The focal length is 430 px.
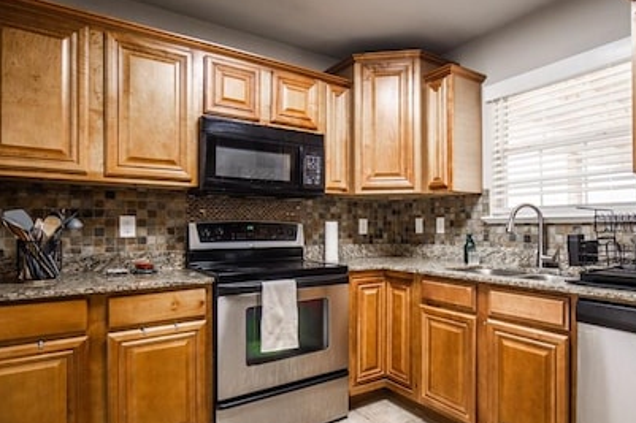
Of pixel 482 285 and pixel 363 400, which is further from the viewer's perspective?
pixel 363 400

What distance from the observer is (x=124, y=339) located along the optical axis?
2030 mm

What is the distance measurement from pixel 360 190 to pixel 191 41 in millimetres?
1349

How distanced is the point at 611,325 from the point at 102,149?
8.02 ft

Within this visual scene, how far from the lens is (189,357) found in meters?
2.16

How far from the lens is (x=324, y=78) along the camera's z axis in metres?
2.96

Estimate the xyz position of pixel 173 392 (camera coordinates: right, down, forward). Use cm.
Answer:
(-66, 86, 212)

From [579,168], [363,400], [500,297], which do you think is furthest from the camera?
[363,400]

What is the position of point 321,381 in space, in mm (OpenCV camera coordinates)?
(33, 977, 2458)

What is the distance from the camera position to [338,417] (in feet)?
8.21

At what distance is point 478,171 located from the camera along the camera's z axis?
290 cm

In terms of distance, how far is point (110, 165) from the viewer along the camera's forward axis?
7.68ft

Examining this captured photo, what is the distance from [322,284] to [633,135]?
172cm

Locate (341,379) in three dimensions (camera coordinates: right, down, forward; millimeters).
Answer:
(156, 1002, 2530)

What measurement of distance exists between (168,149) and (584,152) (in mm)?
2340

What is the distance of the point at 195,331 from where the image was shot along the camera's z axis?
85.9 inches

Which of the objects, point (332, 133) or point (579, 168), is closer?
point (579, 168)

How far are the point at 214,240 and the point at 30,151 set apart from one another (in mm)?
1032

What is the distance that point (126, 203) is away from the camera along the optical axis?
2676 mm

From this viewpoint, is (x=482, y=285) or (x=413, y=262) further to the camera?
(x=413, y=262)

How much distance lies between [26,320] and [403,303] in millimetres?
1843

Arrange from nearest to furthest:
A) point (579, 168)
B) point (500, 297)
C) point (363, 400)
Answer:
point (500, 297) → point (579, 168) → point (363, 400)

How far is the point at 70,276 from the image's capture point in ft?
7.82
